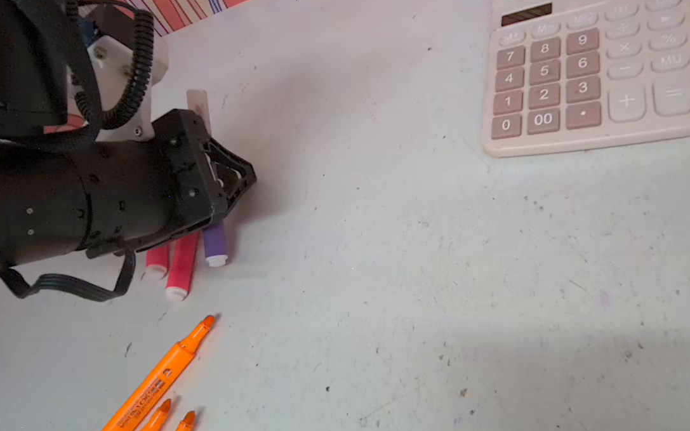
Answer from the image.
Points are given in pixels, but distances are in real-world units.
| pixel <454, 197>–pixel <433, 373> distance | 10 cm |
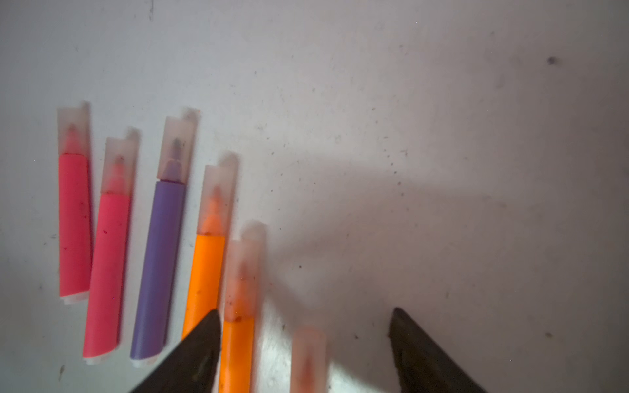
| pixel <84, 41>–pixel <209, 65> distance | 14 cm |
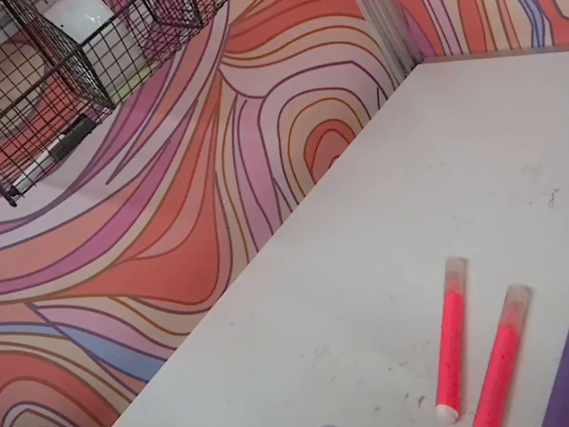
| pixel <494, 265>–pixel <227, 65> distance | 41 cm |
